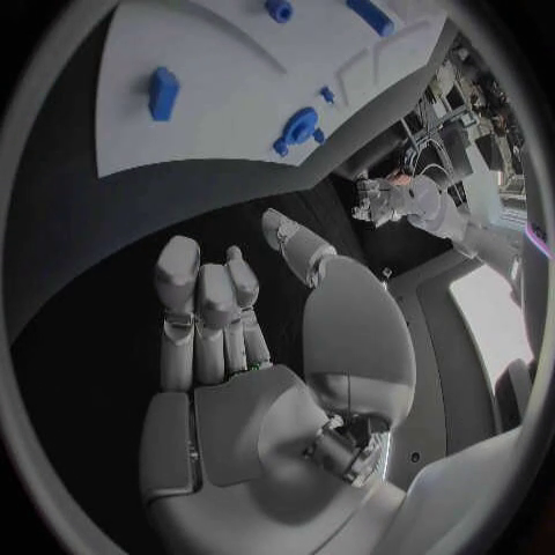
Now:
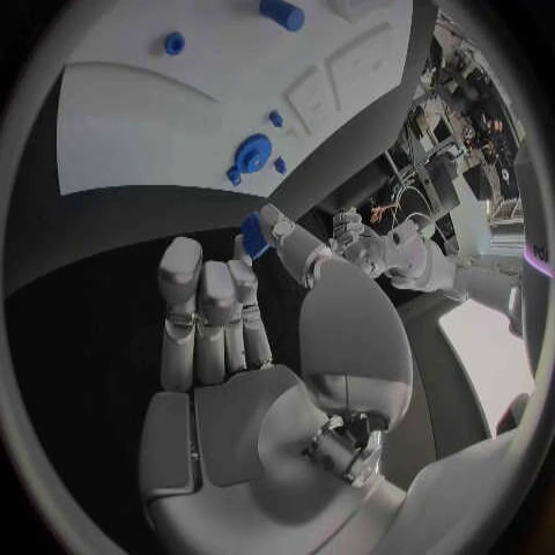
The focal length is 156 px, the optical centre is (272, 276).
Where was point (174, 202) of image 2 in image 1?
[217, 177]
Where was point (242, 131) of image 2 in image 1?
[295, 104]
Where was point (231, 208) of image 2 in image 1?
[265, 179]
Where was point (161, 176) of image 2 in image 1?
[213, 149]
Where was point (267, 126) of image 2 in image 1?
[317, 100]
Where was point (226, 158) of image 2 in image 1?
[276, 131]
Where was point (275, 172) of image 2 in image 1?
[314, 142]
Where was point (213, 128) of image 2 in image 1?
[272, 100]
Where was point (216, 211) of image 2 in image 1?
[252, 182]
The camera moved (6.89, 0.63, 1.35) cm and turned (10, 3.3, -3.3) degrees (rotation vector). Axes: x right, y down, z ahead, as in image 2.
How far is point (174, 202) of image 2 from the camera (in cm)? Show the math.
In image 1: (217, 177)
Lens distortion: too large to triangulate
Depth ≈ 21.1 cm
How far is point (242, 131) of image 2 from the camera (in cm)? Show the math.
In image 1: (295, 104)
Lens distortion: too large to triangulate
Depth ≈ 16.8 cm
